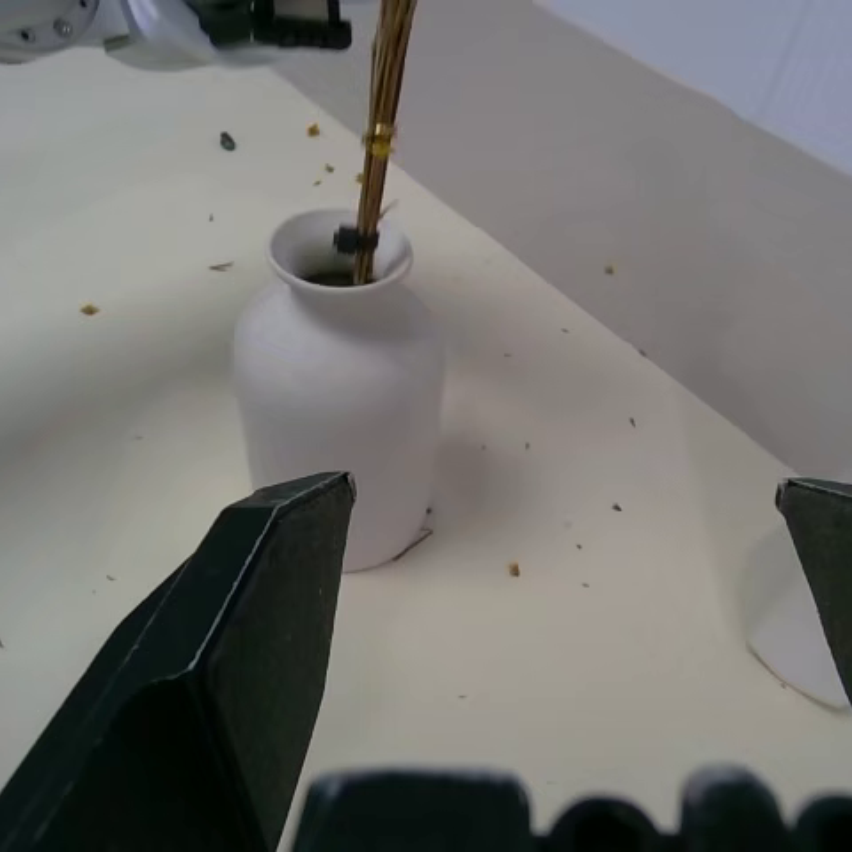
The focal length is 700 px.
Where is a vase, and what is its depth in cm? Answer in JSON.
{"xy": [338, 362], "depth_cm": 22.5}
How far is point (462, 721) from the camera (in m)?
0.266
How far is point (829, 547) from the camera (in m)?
0.091
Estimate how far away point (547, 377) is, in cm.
40.7
